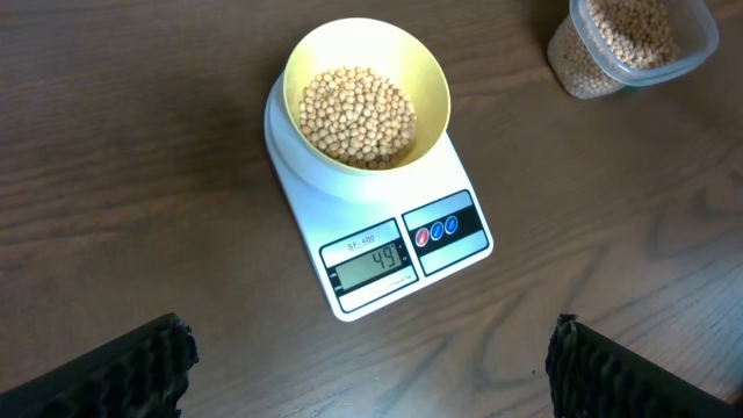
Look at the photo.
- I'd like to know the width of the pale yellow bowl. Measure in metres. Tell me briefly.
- The width across the pale yellow bowl works out to 0.118 meters.
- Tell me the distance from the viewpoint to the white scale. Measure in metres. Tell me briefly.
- The range from the camera to the white scale is 0.307 meters.
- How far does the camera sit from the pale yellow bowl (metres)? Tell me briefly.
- From the viewpoint of this photo, the pale yellow bowl is 0.288 meters away.
